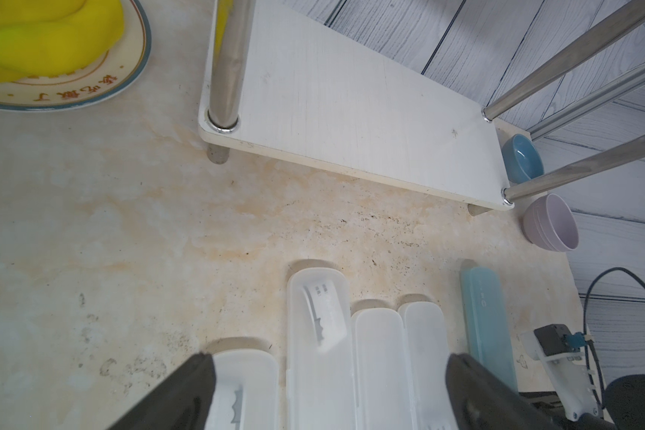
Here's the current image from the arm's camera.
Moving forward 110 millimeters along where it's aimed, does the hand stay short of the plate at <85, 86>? Yes
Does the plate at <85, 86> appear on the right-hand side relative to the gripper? No
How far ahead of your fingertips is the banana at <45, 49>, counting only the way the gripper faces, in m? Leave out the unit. 0.172
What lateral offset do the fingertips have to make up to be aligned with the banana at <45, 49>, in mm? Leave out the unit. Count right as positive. -218
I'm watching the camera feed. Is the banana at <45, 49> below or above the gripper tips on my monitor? Above
